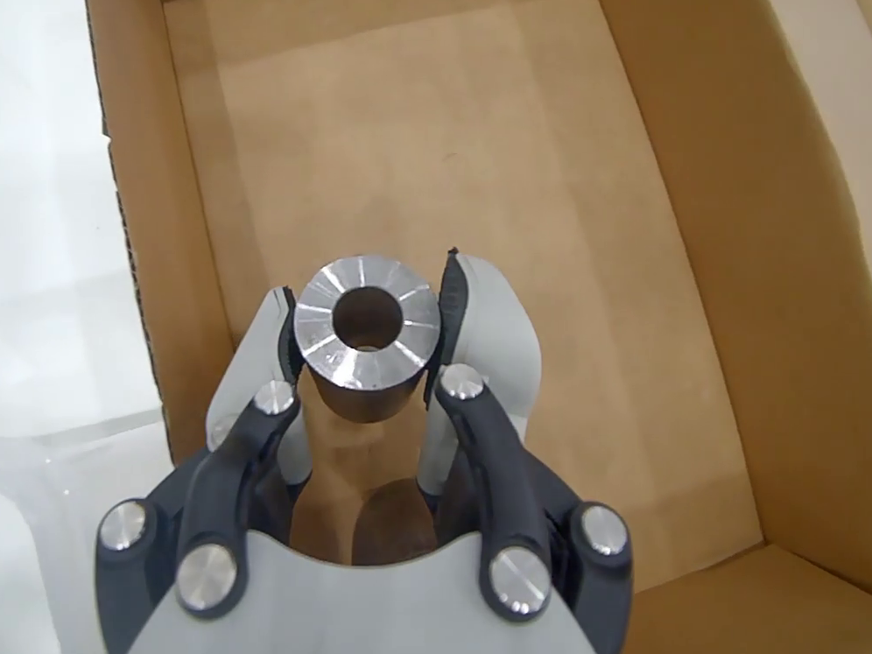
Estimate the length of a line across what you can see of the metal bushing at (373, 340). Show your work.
Actual size ~ 3.7 cm
Edges: (297, 301), (424, 367)
Size in the image = sqrt((424 - 297)**2 + (367 - 301)**2) = 143 px
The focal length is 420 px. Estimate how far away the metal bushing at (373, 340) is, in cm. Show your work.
Distance = focal length * actual size / size in the image = 420 * 3.7 / 143 = 10.9 cm
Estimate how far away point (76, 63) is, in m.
0.19
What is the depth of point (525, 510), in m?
0.07
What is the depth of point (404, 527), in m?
0.16
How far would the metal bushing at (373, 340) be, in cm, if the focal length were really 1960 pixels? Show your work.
Distance = focal length * actual size / size in the image = 1960 * 3.7 / 143 = 50.7 cm
